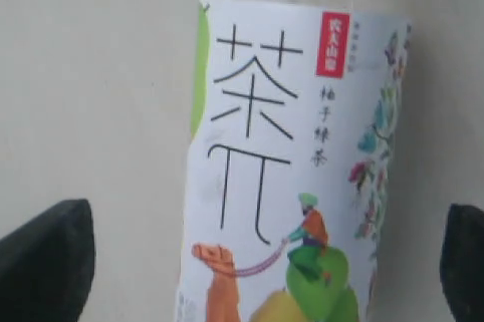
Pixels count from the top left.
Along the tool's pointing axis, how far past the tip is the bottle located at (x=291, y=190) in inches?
0.7 in.

